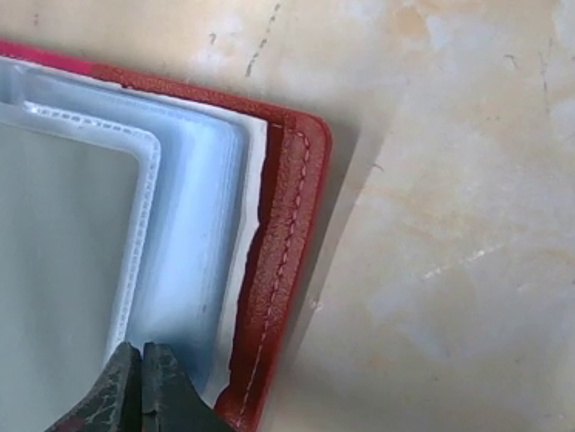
### Estimate depth: point [137, 383].
[A] 0.06 m
[B] 0.23 m
[C] 0.12 m
[C] 0.12 m

### Estimate depth: point [416, 239].
[A] 0.63 m
[B] 0.13 m
[C] 0.29 m
[D] 0.06 m
[B] 0.13 m

### Estimate depth: point [543, 372].
[A] 0.07 m
[B] 0.12 m
[B] 0.12 m

### Estimate depth: point [2, 297].
[A] 0.14 m
[B] 0.25 m
[A] 0.14 m

### Estimate depth: point [478, 57].
[A] 0.13 m
[B] 0.71 m
[C] 0.40 m
[D] 0.23 m
[A] 0.13 m

### Estimate depth: point [568, 37].
[A] 0.12 m
[B] 0.23 m
[A] 0.12 m

### Depth of point [39, 85] from the viewer?
[A] 0.22 m
[B] 0.15 m
[B] 0.15 m

### Quick check: how far is point [137, 383] from point [543, 372]?
[A] 0.04 m
[B] 0.03 m
[C] 0.07 m
[C] 0.07 m

